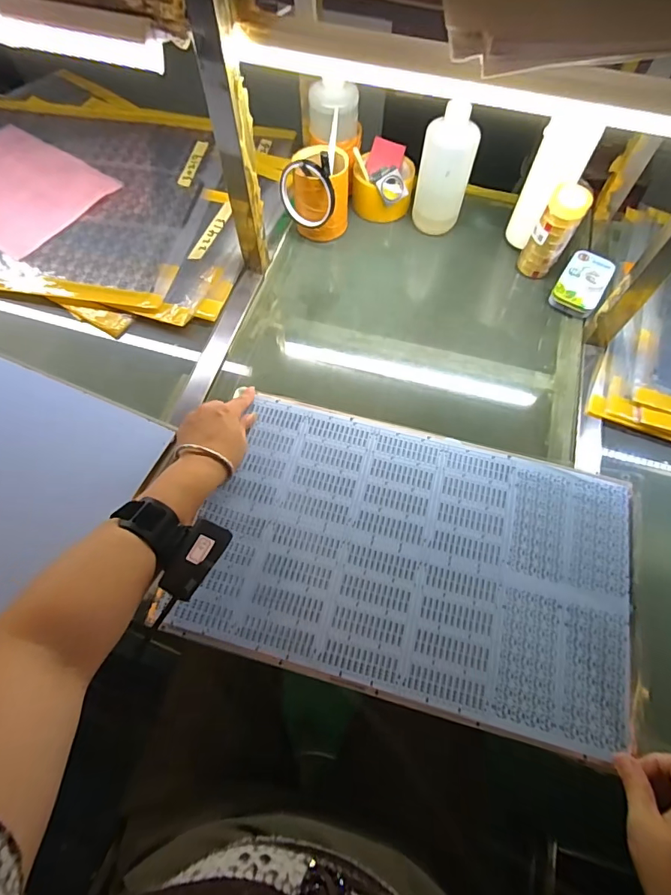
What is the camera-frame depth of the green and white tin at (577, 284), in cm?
63.8
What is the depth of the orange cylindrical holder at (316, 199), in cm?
65.5
